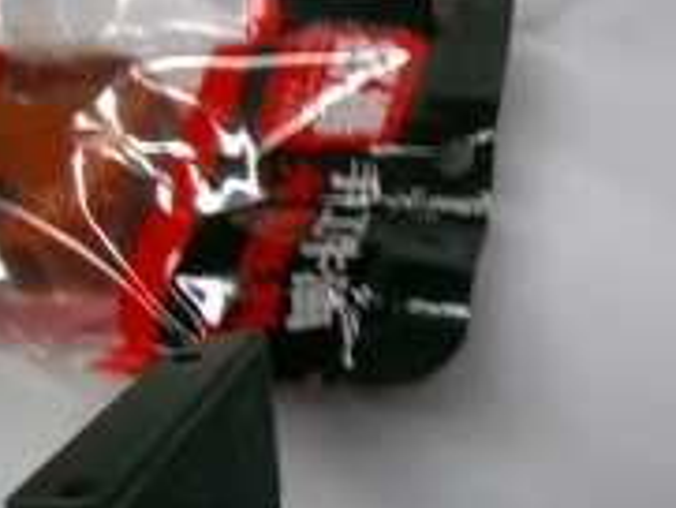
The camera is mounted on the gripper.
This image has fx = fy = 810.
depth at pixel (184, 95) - 20 cm
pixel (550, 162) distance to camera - 19 cm
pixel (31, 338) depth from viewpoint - 18 cm
